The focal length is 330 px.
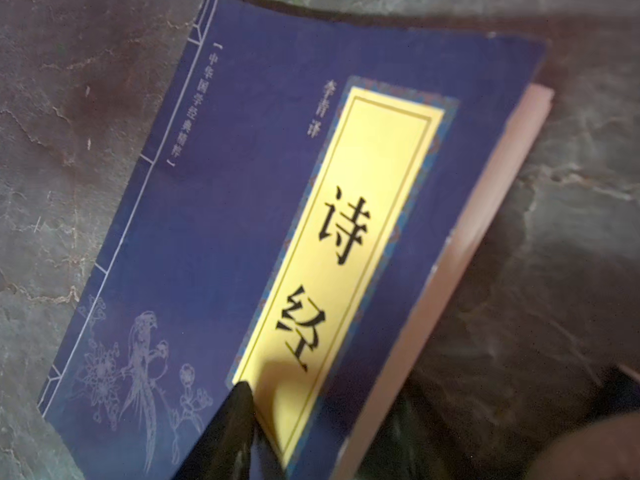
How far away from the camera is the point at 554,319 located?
0.290 feet

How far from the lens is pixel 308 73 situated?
4.20 inches

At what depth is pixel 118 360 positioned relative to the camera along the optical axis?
14.3cm

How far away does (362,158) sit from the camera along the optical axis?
92mm

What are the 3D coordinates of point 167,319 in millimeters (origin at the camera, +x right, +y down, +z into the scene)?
(-58, 28, 131)

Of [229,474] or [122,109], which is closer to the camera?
[229,474]

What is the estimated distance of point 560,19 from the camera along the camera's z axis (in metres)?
0.089

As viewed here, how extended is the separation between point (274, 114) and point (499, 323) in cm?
9.2

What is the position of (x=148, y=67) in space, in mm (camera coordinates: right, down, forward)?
(-87, -81, 164)

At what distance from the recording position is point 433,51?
83 mm

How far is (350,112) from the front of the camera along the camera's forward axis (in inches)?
3.77

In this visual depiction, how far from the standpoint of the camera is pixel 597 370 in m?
0.084

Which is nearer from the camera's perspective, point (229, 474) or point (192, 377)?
point (229, 474)

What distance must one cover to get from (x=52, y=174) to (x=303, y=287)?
0.185m

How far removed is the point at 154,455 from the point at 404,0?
6.83 inches

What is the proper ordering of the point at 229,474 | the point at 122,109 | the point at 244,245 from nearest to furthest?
1. the point at 229,474
2. the point at 244,245
3. the point at 122,109

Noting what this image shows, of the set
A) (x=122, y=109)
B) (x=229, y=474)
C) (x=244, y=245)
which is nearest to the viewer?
(x=229, y=474)

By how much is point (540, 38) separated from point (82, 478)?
0.247m

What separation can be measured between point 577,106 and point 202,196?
12.3 centimetres

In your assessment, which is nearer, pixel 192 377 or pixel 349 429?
pixel 349 429

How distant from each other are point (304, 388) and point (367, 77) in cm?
8.3

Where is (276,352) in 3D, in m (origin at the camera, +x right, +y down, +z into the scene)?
(-0.013, 0.031, 0.101)

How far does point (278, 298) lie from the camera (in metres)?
0.103
